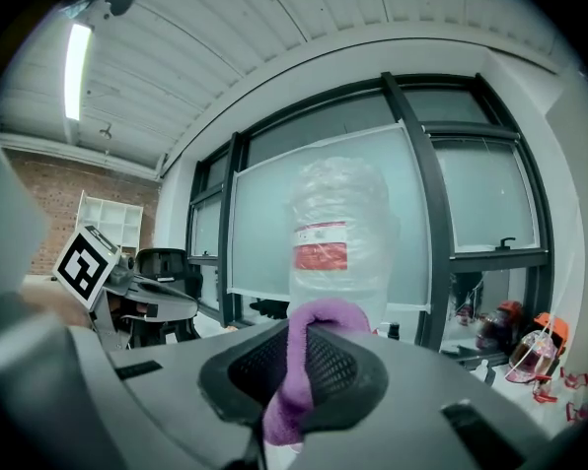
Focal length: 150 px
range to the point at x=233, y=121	57 in.
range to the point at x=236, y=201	59 in.
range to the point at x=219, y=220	57 in.
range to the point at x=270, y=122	57 in.
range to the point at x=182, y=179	72 in.
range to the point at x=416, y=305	25 in.
